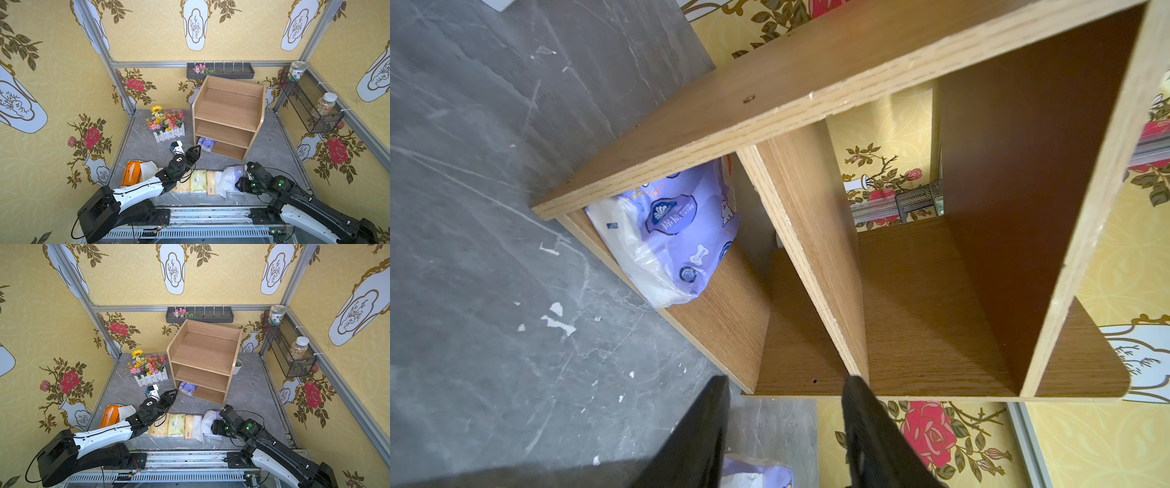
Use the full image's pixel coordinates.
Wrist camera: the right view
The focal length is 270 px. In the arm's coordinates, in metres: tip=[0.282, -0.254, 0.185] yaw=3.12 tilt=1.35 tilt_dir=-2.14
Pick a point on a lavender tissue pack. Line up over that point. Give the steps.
Lavender tissue pack: at (677, 237)
Going straight down, the gripper lands at: (495, 396)
Offset right in the picture ≈ 0.042 m
Offset up in the picture ≈ 0.105 m
Picture right, in the arm's axes = (cos(yaw), sin(yaw)) = (cos(3.12), sin(3.12)) = (-1.000, 0.022)
Picture up, in the arm's axes = (-sin(yaw), cos(yaw)) = (-0.022, -1.000)
Move = offset right × picture right + offset up × picture up = 0.042 × (-1.000, 0.022) + 0.105 × (-0.022, -1.000) = (-0.044, -0.104) m
Goal = tip + move = (0.282, -0.254) + (-0.044, -0.104) = (0.238, -0.358) m
Length of the move = √((-0.044)² + (-0.104)²) = 0.113 m
Lined up to begin with (within 0.02 m)? 0.113 ≥ 0.02, so no
